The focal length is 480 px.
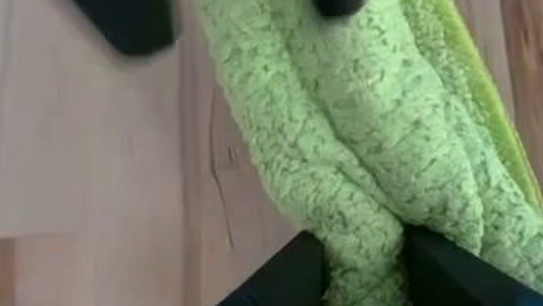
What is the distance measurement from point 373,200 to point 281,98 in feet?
0.10

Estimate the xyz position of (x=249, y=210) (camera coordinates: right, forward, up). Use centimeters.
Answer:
(-0.5, 11.4, -1.4)

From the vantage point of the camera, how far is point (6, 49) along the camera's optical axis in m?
0.16

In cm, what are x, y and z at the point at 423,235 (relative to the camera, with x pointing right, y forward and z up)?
(3.1, 9.5, -1.7)

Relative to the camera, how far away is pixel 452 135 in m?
0.09

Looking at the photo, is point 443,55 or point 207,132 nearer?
point 443,55

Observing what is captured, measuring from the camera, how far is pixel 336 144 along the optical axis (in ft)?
0.33

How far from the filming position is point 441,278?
8.0cm

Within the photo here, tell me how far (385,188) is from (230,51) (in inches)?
1.84

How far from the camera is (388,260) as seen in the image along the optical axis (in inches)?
3.62

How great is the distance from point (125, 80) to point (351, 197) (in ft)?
0.24

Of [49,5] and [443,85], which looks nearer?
[443,85]

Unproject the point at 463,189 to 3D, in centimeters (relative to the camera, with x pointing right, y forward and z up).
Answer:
(3.7, 9.0, -0.7)

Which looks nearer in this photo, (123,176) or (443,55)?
(443,55)

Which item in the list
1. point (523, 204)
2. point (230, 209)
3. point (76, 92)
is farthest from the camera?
point (76, 92)

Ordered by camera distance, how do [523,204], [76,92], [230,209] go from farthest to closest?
[76,92], [230,209], [523,204]

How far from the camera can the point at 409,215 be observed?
0.09 meters

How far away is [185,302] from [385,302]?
0.171 ft

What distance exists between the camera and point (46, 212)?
14.2cm

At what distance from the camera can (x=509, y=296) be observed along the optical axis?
6.7 centimetres

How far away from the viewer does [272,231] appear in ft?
0.36

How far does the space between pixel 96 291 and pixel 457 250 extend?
0.09 m

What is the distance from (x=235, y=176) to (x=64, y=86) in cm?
6.3
